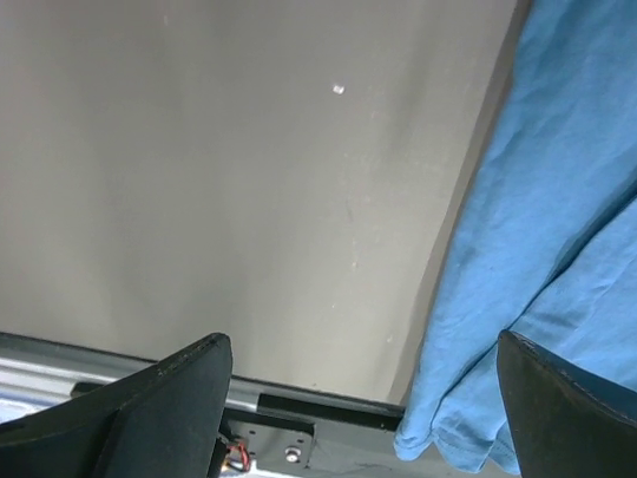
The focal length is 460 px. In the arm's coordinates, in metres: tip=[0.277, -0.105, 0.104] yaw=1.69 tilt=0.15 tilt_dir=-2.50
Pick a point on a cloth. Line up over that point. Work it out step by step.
Cloth: pixel (590, 248)
Going straight down, the gripper lands at: (377, 194)
Error right in the picture ~ 0.099 m
Error up in the picture ~ -0.016 m
Picture right, in the arm's axes = (cos(yaw), sin(yaw)) = (cos(1.69), sin(1.69)) = (-0.119, 0.993)
Picture up, in the arm's axes = (-sin(yaw), cos(yaw)) = (-0.993, -0.119)
Move = error right * picture right + error up * picture up = 0.099 * (-0.119, 0.993) + (-0.016) * (-0.993, -0.119) = (0.004, 0.100) m
Goal = tip + move = (0.277, -0.105) + (0.004, 0.100) = (0.281, -0.005) m
Distance to move = sqrt(0.004**2 + 0.100**2) = 0.100 m
Lined up to begin with (within 0.02 m)? 0.100 >= 0.02, so no
